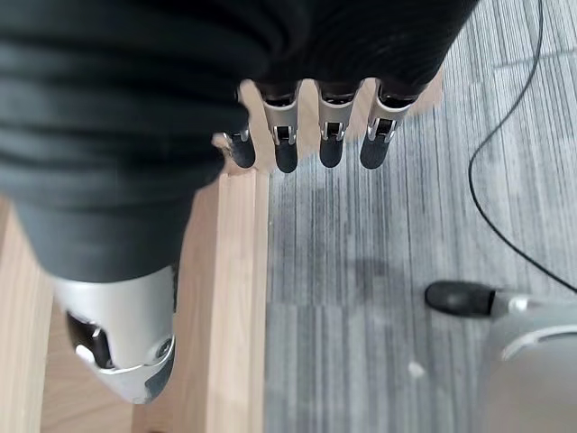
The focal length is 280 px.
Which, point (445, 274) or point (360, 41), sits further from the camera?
point (445, 274)

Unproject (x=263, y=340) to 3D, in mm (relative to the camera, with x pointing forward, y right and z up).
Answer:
(694, -25, -269)

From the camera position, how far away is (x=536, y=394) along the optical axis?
0.183 meters

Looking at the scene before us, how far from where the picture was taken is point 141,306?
0.067 m

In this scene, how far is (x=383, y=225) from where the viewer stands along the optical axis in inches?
24.62

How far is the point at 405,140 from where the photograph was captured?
0.635m

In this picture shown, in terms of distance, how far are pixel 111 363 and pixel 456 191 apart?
65.8 centimetres

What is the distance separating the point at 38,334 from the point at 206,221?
1.482 ft

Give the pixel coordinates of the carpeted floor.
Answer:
[389,271]

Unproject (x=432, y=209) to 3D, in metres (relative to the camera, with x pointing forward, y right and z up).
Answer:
(0.590, 0.326, 0.041)

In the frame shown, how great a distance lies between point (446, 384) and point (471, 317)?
0.436 feet

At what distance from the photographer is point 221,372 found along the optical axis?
0.656 meters

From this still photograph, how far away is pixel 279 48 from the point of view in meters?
0.061

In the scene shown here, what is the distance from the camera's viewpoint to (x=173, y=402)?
68.9cm

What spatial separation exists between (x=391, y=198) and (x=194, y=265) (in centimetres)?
50.0

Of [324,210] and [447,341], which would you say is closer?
[447,341]

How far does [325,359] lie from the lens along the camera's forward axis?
635 millimetres
